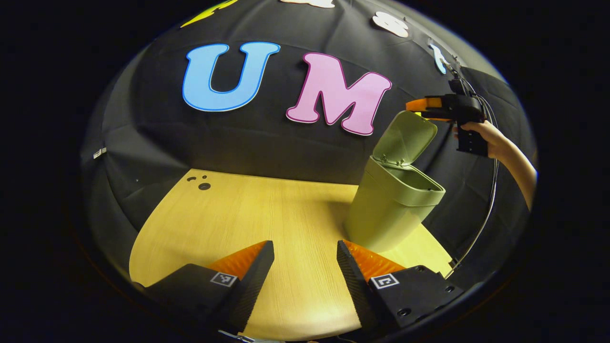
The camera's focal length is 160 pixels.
distance camera the spot at pixel (322, 133)
Answer:
Around 51.3 cm
Range to the spot at pixel (218, 228)?
Answer:
Around 36.0 cm
I'd like the distance from the camera to the spot at pixel (428, 164).
Answer:
Around 73.6 cm
Is the camera closer to the spot at pixel (348, 134) than to the spot at pixel (310, 105)? True or false?
Answer:
False
Which of the two, the spot at pixel (340, 257) or the spot at pixel (247, 69), is further from the camera?
Answer:
The spot at pixel (247, 69)
What distance is there between the spot at pixel (247, 69) and the spot at pixel (322, 133)?
Answer:
Around 35.2 cm
